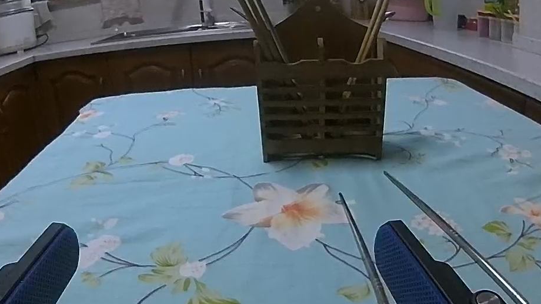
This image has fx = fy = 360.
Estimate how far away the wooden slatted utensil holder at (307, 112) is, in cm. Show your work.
Real size ~ 14.6 cm
Opposite edges: (256, 79), (388, 76)
Apparent size = sqrt((388 - 256)**2 + (79 - 76)**2) = 132 px
Distance = focal length * real size / apparent size = 360 * 14.6 / 132 = 39.8 cm
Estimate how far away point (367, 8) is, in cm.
169.2
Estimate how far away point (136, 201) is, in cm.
34.9
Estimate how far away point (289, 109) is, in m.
0.399
